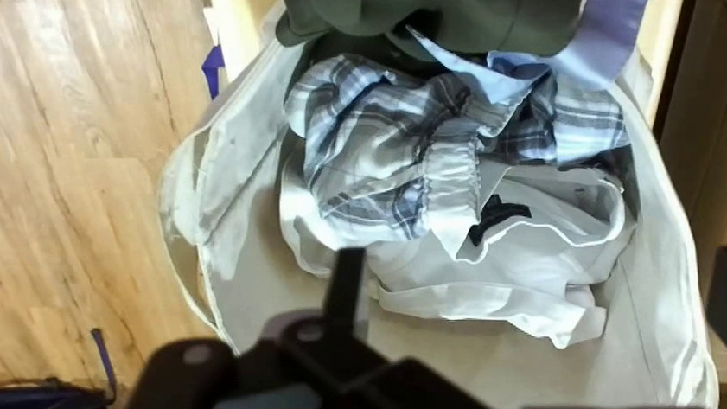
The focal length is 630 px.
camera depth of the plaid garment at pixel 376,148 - 46.0 centimetres
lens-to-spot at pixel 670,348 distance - 43.0 centimetres
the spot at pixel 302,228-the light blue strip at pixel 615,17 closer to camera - the light blue strip at pixel 615,17
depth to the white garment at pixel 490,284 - 55.4 centimetres
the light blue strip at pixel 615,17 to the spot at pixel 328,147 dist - 24.4 centimetres
